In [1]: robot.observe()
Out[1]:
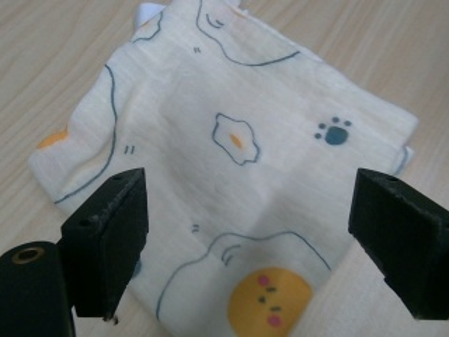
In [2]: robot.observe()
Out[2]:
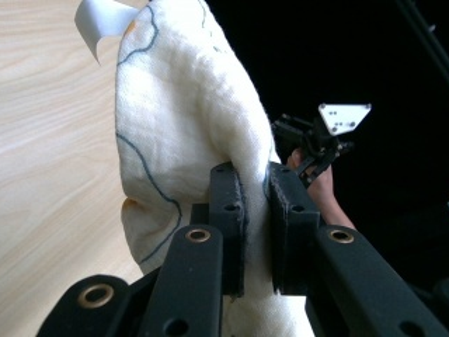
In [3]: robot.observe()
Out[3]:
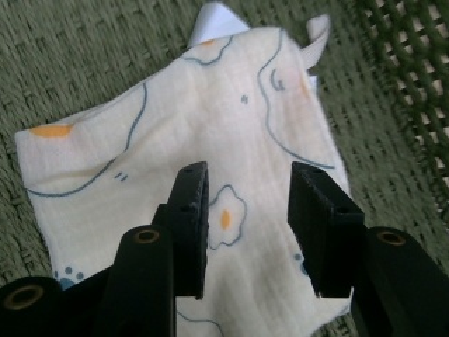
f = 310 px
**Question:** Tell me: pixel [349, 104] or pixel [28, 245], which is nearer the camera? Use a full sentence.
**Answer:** Out of pixel [349, 104] and pixel [28, 245], closest to the camera is pixel [28, 245].

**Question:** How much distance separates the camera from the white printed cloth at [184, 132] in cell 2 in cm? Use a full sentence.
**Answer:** Along the camera's viewing axis, the white printed cloth at [184, 132] in cell 2 is 11.0cm out.

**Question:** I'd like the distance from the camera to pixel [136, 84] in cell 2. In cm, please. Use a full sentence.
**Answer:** The z-distance from the camera to pixel [136, 84] in cell 2 is 10.8cm.

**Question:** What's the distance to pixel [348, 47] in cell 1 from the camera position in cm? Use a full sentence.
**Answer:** Relative to the camera, pixel [348, 47] in cell 1 sits at a depth of 18.9cm.

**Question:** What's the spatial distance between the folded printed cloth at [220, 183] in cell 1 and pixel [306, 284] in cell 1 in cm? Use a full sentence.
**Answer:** The 3D distance between the folded printed cloth at [220, 183] in cell 1 and pixel [306, 284] in cell 1 comes to 6.2cm.

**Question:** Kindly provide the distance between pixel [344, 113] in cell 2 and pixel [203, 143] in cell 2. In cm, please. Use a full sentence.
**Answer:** The real-world distance between pixel [344, 113] in cell 2 and pixel [203, 143] in cell 2 is approximately 39.1cm.

